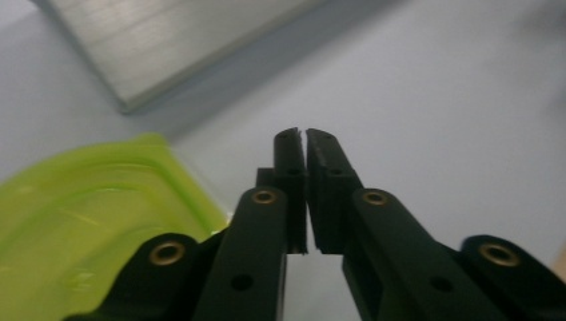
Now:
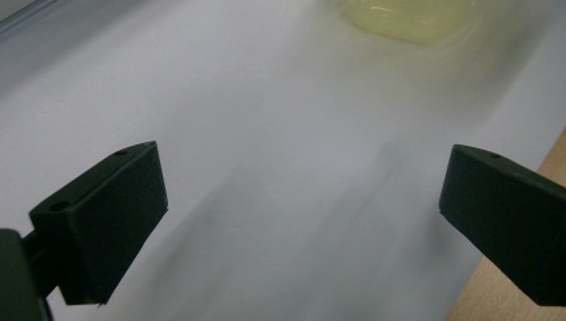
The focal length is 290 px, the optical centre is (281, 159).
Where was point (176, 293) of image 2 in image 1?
out of view
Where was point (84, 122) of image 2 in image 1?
[216, 191]
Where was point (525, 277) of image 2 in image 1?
on the gripper
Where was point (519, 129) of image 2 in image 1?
[543, 234]
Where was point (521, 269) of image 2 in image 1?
on the gripper
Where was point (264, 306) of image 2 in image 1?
out of view
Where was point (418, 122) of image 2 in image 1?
[467, 220]
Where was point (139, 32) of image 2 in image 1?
[253, 119]
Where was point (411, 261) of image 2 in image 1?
out of view
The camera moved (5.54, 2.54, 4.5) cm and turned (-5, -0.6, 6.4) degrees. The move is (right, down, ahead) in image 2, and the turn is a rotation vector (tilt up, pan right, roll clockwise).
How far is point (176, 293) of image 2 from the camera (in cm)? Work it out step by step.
Same point in image 1: out of view, so can't triangulate
Estimated depth ≈ 10.3 cm
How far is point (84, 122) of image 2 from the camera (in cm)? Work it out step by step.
Same point in image 1: (216, 191)
Lens distortion: small
Corrected for the turn = (216, 191) rotated by (5, 0.6, -6.4) degrees = (222, 172)
Disparity in x = 222 - 84 = 138 px
Pixels from centre = 222 - 281 = -59 px
Depth = (focal length · move right - pixels from centre · move ahead) / disparity = (290 · 5.54 - (-59) · 4.5) / 138 = (1606.6 - (-265.5)) / 138 = 1872.1 / 138 = 13.6 cm
